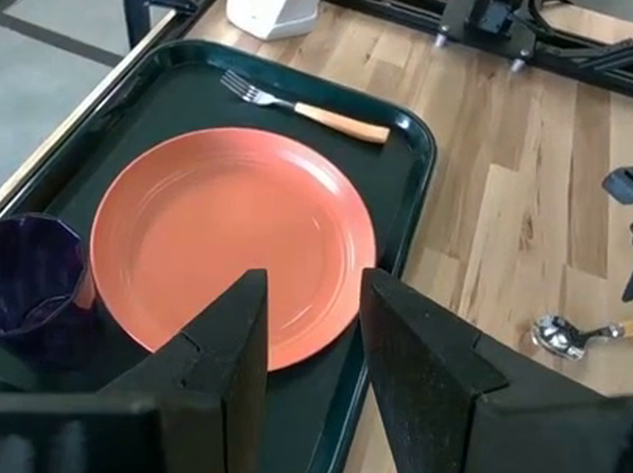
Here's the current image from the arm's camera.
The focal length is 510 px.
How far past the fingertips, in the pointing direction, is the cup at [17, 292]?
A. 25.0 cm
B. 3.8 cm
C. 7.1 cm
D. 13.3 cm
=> A
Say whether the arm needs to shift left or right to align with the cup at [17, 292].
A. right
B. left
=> B
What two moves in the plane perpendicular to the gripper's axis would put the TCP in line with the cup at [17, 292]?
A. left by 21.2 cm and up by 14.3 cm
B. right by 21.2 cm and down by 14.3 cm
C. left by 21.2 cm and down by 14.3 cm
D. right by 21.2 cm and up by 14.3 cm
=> C
